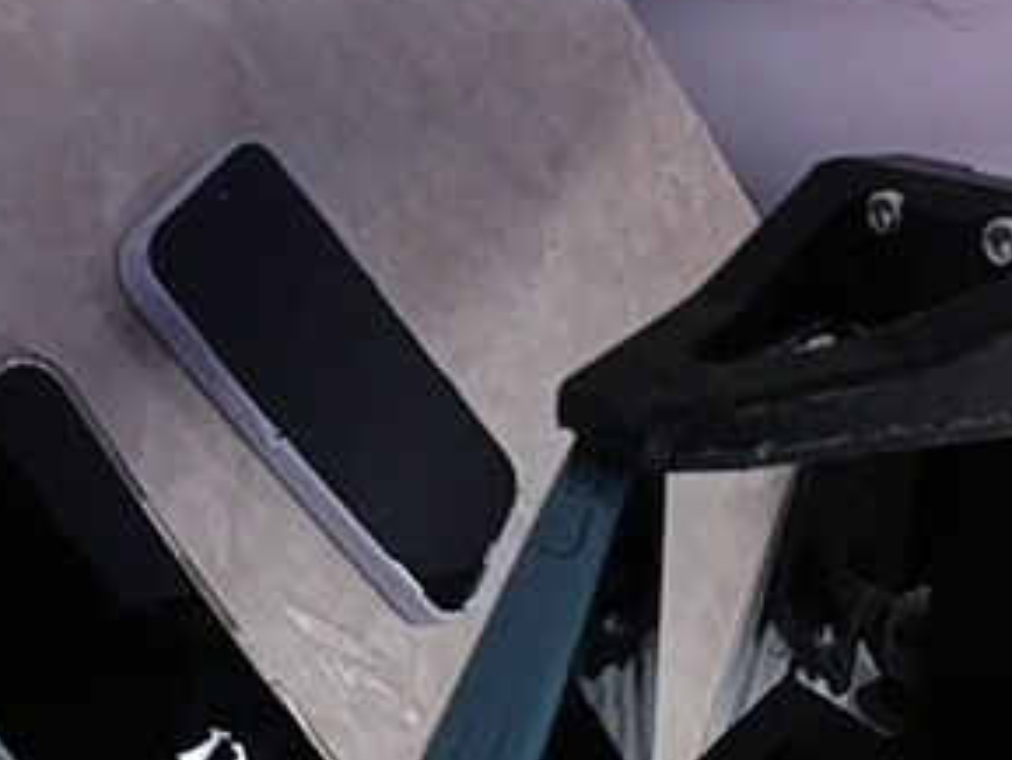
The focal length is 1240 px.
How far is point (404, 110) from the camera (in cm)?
46.1
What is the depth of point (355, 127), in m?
0.431
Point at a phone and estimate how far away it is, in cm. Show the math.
Position in the image: (239, 274)
Edges: (172, 193), (486, 570)
Apparent size = √((486 - 172)² + (570 - 193)²) = 491 px
Real size ≈ 15.0 cm
Distance = focal length × real size / apparent size = 1240 × 15.0 / 491 = 37.9 cm
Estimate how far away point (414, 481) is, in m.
0.374
